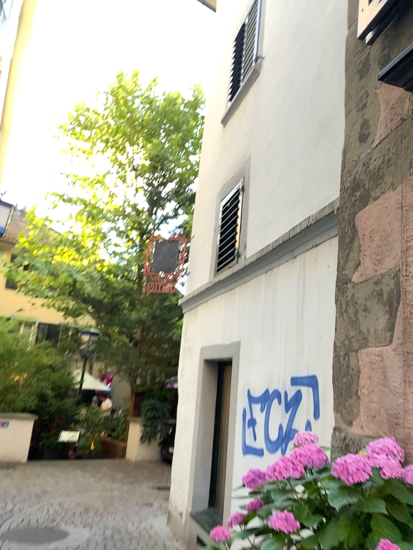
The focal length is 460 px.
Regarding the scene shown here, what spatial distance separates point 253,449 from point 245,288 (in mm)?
1470

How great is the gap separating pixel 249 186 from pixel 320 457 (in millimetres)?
3678

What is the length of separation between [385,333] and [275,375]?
1.81 m

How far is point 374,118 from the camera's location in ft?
7.10

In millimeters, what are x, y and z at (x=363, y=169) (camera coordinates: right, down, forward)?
(758, -478, 2211)

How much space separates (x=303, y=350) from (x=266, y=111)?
2.66m

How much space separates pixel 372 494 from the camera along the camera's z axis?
1.29 metres

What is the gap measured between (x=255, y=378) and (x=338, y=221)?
1943mm

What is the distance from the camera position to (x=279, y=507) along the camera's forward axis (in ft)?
4.81

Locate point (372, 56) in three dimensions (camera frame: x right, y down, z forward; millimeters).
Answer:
(819, -1051, 2266)

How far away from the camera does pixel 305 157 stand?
3.59 m

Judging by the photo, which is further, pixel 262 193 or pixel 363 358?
pixel 262 193

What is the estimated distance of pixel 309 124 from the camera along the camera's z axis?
11.8ft

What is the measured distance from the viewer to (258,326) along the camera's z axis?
158 inches

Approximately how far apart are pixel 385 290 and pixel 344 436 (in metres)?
0.64

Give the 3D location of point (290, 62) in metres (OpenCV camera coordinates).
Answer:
(0.78, -1.90, 4.22)

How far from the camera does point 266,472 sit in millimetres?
1488

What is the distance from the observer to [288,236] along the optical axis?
3443mm

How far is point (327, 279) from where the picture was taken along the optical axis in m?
3.02
